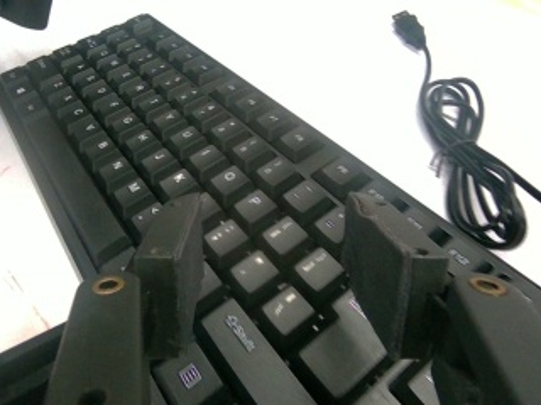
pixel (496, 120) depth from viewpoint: 8.7 in
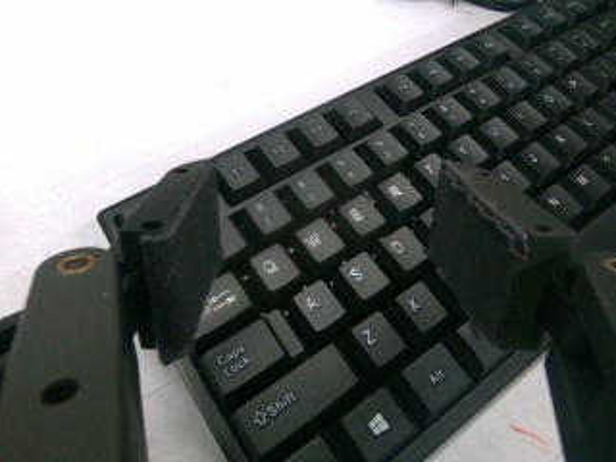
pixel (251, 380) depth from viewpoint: 4.9 in
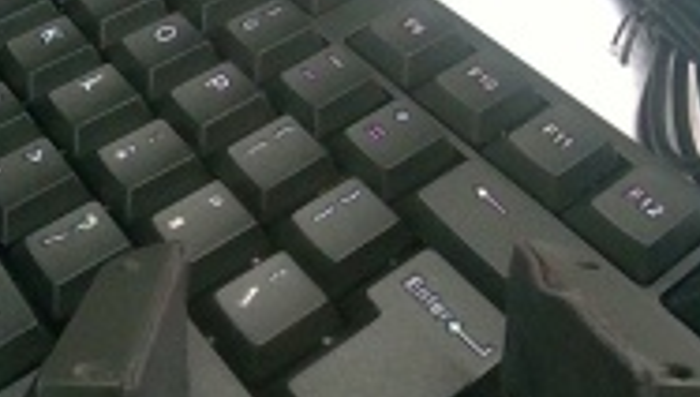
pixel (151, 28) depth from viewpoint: 6.5 in
